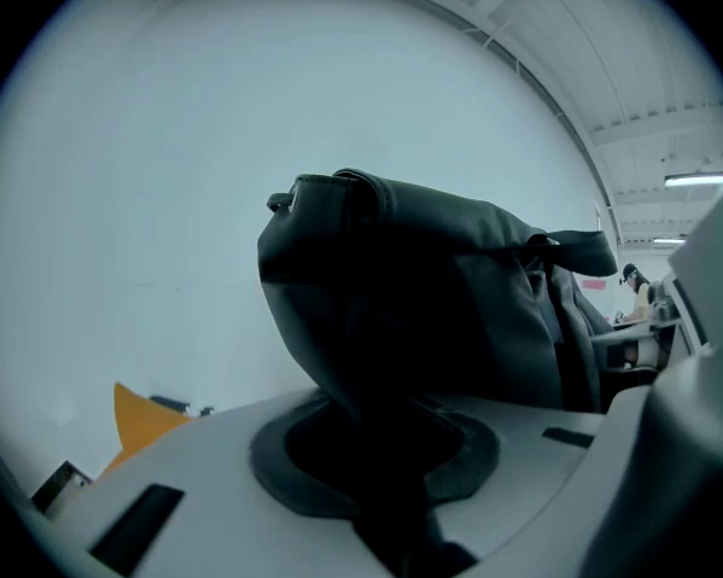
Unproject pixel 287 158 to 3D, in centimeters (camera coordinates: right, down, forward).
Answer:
(-16.4, -28.8, 34.1)

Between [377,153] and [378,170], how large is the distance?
4.9 cm

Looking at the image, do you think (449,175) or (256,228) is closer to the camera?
(256,228)

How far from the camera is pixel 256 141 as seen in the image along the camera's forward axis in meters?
0.319

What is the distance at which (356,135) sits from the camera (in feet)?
1.234

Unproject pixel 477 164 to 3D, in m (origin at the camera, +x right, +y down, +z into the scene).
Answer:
(0.387, -0.426, 0.484)

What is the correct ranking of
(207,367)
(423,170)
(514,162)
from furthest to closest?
1. (514,162)
2. (423,170)
3. (207,367)

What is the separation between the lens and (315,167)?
1.178 ft

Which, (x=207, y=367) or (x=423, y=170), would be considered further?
(x=423, y=170)

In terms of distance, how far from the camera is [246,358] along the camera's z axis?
1.123ft

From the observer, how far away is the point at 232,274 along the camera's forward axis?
1.087 feet

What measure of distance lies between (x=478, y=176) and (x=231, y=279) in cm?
76.0

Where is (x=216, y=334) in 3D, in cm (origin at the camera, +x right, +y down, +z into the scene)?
(-30.7, 9.5, 32.3)

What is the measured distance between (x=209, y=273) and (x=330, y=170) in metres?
0.339

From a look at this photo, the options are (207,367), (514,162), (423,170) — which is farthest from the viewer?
(514,162)

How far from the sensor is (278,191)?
343 mm

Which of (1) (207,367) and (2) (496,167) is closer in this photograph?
(1) (207,367)

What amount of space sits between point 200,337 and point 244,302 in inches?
5.14

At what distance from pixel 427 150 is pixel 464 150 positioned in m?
0.164

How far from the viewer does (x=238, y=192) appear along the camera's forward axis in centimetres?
32.0

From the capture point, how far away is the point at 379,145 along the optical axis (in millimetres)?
393

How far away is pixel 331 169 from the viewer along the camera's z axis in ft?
1.210

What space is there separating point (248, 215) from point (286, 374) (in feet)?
1.146
